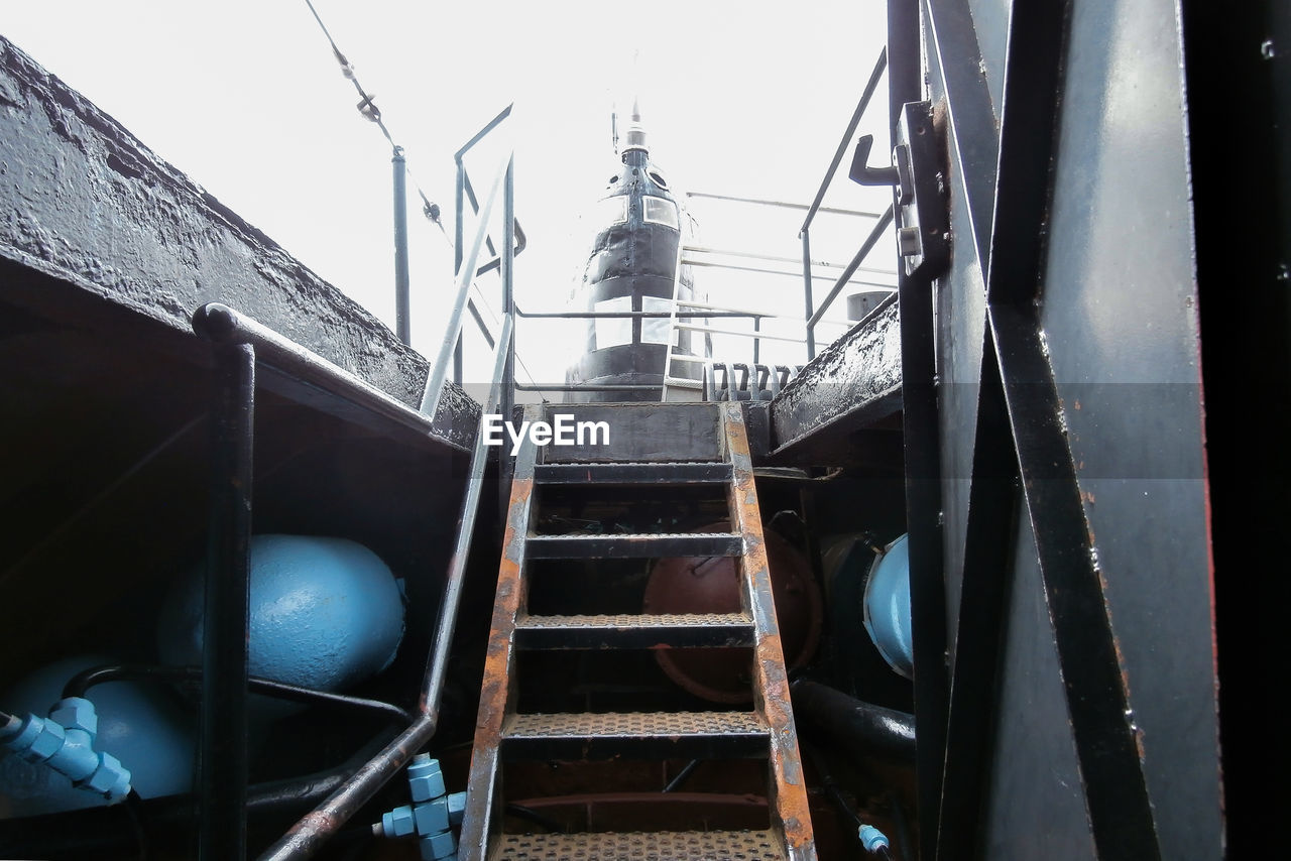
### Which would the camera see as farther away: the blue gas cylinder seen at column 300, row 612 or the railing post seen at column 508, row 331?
The railing post.

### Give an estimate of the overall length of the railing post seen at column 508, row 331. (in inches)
Roughly 45.8 in.

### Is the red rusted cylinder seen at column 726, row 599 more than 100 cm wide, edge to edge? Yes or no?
No.

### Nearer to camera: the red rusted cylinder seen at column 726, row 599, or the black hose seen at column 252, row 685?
The black hose.

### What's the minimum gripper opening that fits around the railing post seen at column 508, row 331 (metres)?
Roughly 0.033 m.

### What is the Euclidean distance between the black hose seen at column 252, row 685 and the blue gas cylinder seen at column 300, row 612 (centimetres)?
Roughly 23.8 cm.

